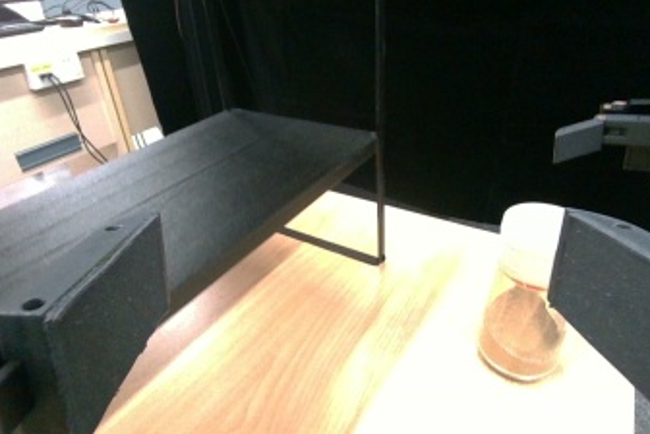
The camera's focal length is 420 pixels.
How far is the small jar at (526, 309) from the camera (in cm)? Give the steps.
Physical span ≈ 13.5 cm
Edges: (513, 379), (548, 204)
Span in the image = √((548 − 513)² + (379 − 204)²) = 178 px
Depth = focal length × physical span / span in the image = 420 × 13.5 / 178 = 31.9 cm
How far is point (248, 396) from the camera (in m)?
0.325
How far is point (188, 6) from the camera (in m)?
1.321
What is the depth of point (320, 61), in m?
1.287
